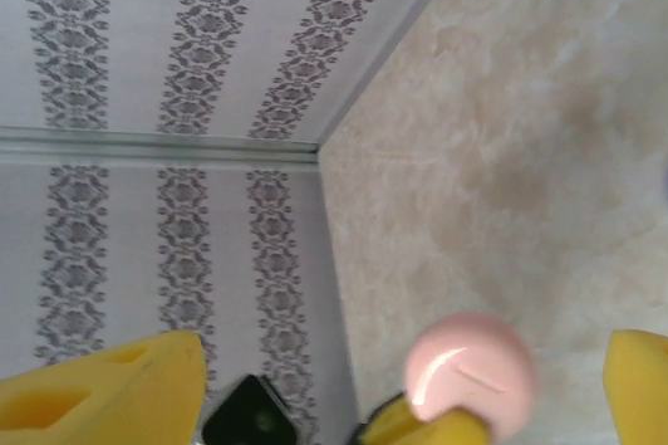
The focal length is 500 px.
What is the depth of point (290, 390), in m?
0.704
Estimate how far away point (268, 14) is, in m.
0.564
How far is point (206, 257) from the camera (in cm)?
72.8
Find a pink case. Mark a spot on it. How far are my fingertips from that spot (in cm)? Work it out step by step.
Where the fingertips would meet: pixel (405, 355), depth ~ 9.3 cm
Pink case: pixel (468, 367), depth ~ 17.5 cm
Ahead = object depth - fingertip depth = 17.5 - 9.3 = 8.2 cm
Right of the fingertips ~ 2.3 cm
Down from the fingertips ~ 3.5 cm
Total distance = sqrt(ahead**2 + right**2 + down**2) = sqrt(8.2**2 + 2.3**2 + 3.5**2) = 9.2 cm
